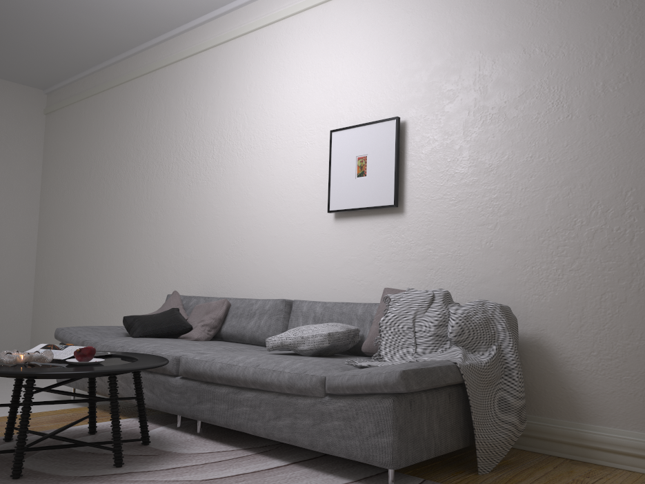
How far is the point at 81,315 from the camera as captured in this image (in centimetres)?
660

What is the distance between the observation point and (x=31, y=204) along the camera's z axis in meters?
7.49

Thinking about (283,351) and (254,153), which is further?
(254,153)

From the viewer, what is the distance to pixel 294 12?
4663mm

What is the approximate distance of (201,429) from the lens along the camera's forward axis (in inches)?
131

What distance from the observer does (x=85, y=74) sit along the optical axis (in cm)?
693

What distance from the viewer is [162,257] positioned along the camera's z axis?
5647 millimetres

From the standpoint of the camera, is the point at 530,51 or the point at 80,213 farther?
the point at 80,213

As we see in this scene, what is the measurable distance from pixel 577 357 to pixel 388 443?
4.04ft

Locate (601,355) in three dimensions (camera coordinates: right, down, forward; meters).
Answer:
(1.37, 0.56, 2.95)

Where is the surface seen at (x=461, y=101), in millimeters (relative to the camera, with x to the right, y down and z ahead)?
(829, -837, 3622)

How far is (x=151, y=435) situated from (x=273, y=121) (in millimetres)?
2524

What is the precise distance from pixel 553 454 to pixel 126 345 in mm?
2549

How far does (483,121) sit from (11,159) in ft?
19.7

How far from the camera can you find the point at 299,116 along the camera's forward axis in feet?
15.0

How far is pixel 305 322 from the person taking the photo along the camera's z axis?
3839 mm

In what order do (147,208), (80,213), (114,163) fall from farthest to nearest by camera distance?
(80,213)
(114,163)
(147,208)

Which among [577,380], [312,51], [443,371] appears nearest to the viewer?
[443,371]

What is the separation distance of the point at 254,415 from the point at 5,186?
5.73 m

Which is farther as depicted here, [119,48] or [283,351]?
[119,48]

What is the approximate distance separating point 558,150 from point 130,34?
4.35 m

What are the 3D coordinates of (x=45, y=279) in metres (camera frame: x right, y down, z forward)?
(-3.26, 0.45, 7.29)

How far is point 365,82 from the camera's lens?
4.15 metres
